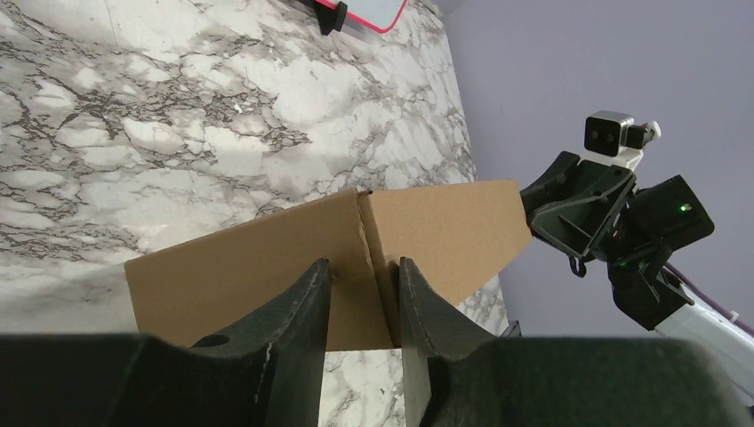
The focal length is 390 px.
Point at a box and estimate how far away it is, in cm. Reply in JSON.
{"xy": [203, 282], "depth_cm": 18.4}
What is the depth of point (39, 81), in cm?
21.3
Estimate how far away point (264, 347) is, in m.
0.07
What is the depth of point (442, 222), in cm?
19.1
